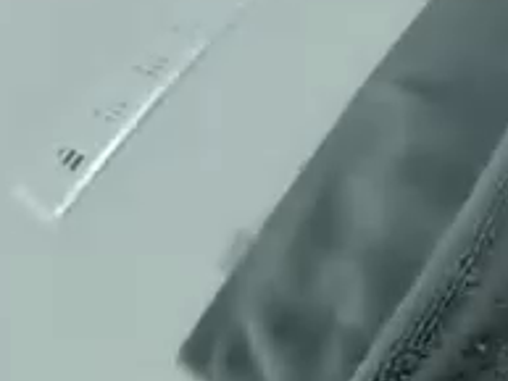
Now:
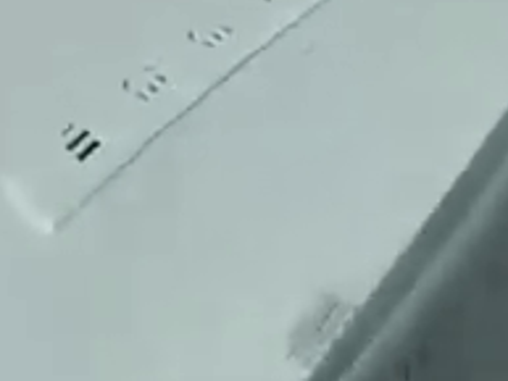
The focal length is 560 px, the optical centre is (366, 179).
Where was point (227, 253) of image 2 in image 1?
[173, 211]
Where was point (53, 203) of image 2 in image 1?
[56, 195]
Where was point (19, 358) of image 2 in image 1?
[43, 311]
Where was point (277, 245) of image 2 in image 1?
[205, 200]
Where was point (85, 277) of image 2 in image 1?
[83, 247]
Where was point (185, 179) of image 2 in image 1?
[143, 169]
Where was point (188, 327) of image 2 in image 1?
[151, 264]
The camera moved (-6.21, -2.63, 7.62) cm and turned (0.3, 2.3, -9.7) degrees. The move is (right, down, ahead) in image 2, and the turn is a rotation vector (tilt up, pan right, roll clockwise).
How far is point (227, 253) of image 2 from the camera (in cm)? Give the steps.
Match in image 1: (173, 211)
Lens distortion: too large to triangulate
Depth by eye: about 19.5 cm
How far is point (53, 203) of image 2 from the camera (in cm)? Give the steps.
Match in image 1: (56, 195)
Lens distortion: too large to triangulate
Depth by eye: about 21.2 cm
